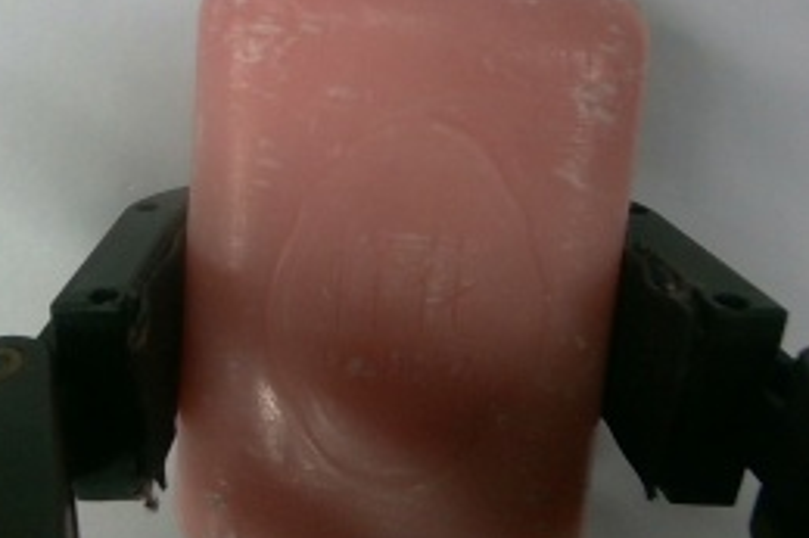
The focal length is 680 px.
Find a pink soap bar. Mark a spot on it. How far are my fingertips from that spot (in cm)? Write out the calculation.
Where the fingertips would meet: at (366, 260), depth ≈ 11.2 cm
Pink soap bar: at (418, 107), depth ≈ 6.6 cm
Ahead = object depth - fingertip depth = 6.6 - 11.2 = -4.6 cm
Right of the fingertips ≈ 0.1 cm
Down from the fingertips ≈ -1.8 cm
Total distance = √(ahead² + right² + down²) = √((-4.6)² + 0.1² + (-1.8)²) = 4.9 cm
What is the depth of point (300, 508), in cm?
7.2
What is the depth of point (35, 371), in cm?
6.2
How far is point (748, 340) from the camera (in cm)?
6.5
